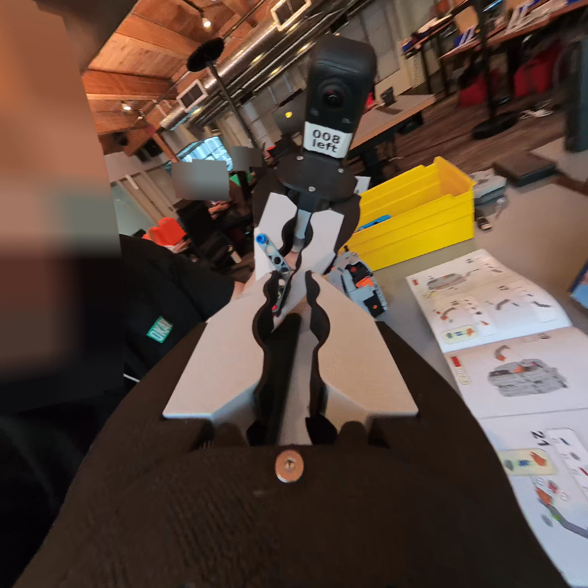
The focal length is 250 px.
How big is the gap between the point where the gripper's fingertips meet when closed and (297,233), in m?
0.088

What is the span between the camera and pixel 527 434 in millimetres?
214

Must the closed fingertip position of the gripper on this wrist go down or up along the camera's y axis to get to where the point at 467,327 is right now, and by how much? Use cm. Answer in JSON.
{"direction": "down", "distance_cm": 5.4}

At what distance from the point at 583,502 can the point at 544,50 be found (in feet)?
13.356

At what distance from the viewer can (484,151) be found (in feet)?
7.444

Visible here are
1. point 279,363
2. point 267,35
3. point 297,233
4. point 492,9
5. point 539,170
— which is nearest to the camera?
point 297,233

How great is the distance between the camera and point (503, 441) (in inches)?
8.60

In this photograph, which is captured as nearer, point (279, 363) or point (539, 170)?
point (279, 363)

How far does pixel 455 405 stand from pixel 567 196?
555 millimetres

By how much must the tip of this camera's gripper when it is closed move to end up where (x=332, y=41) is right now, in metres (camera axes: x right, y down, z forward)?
(0.025, -0.145, 0.001)

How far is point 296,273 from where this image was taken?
0.172 m

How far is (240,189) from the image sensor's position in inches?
141.16

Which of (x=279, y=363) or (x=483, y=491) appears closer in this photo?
(x=483, y=491)

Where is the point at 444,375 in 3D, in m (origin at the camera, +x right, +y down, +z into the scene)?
(0.177, 0.096, 0.289)

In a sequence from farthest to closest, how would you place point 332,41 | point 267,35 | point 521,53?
point 267,35 > point 521,53 > point 332,41

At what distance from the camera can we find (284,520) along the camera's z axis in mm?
43

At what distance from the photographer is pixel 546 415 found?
216 millimetres

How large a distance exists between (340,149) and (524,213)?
0.409 m

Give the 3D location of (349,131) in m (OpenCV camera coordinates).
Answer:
(0.044, -0.129, 0.195)

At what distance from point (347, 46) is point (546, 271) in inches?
14.26

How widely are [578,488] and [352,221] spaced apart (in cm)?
25.8

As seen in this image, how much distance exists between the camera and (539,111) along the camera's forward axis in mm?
2228

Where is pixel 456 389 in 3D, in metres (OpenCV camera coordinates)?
(0.180, 0.105, 0.272)

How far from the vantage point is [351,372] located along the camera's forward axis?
75 millimetres

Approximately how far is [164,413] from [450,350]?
33.1 centimetres

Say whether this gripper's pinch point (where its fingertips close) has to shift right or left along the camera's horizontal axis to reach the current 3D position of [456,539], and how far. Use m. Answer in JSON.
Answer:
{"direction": "right", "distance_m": 0.028}

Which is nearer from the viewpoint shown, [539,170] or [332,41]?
[332,41]
